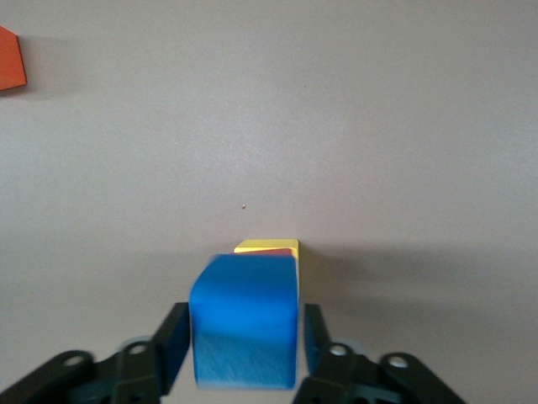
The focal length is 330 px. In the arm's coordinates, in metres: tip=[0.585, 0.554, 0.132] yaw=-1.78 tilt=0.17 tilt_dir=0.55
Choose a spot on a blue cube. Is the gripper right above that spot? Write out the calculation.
Blue cube: pixel (245, 320)
Going straight down, the gripper lands at: (249, 321)
Error right in the image ≈ 0.002 m
Error up in the image ≈ 0.009 m
Image right, in the arm's axes = (cos(yaw), sin(yaw)) = (cos(-1.78), sin(-1.78)) = (-0.208, -0.978)
Image up, in the arm's axes = (-sin(yaw), cos(yaw)) = (0.978, -0.208)
Move = error right * image right + error up * image up = 0.002 * (-0.208, -0.978) + 0.009 * (0.978, -0.208) = (0.008, -0.004) m
Target = tip + move = (0.585, 0.554) + (0.008, -0.004) = (0.593, 0.550) m
Distance to move = sqrt(0.008^2 + (-0.004)^2) = 0.009 m
Lined up (within 0.02 m)? 0.009 < 0.02, so yes
